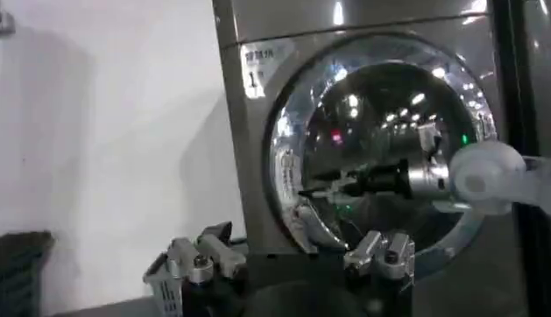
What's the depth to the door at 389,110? 0.66 m.
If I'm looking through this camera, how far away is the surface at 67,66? 1.29 m.
